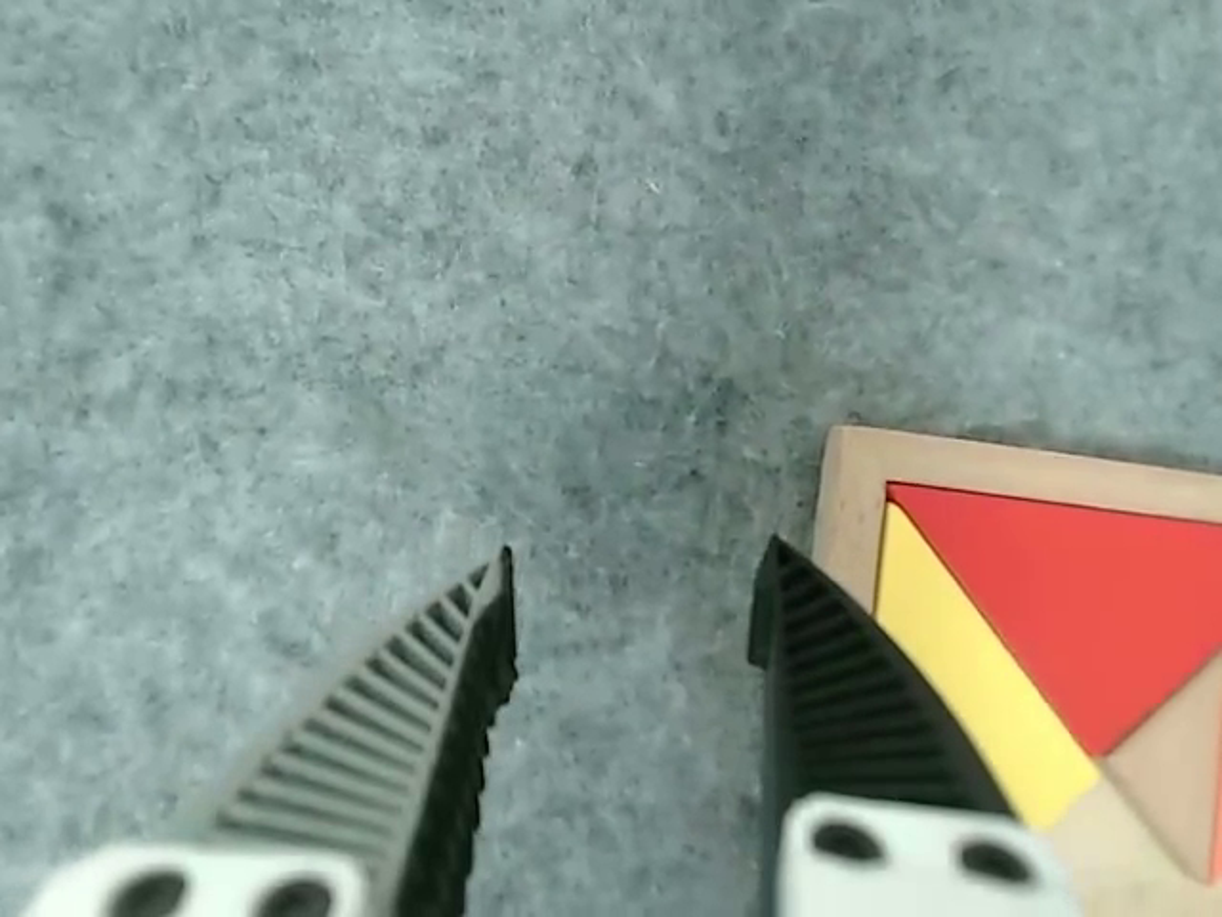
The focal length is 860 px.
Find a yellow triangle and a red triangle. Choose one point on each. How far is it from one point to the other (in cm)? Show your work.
Yellow triangle: at (1041, 768), depth ~ 16.0 cm
Red triangle: at (1100, 600), depth ~ 16.3 cm
Gap in the image plane ~ 3.3 cm
Depth gap = 16.3 - 16.0 = 0.3 cm
Distance = sqrt(gap in the image plane**2 + depth gap**2) = sqrt(3.3**2 + 0.3**2) = 3.3 cm
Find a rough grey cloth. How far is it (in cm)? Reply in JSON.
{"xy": [388, 287], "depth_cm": 15.5}
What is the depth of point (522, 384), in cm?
15.6
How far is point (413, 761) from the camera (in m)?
0.09
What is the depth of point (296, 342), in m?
0.15
